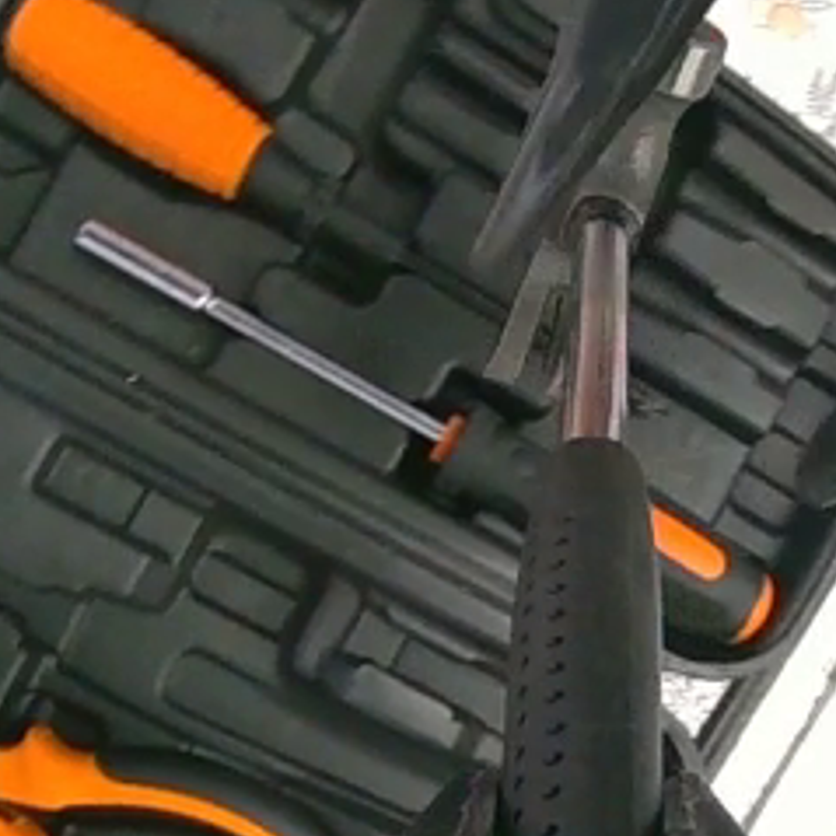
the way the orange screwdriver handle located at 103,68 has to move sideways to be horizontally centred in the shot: right.
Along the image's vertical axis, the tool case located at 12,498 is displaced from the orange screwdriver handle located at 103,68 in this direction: down.
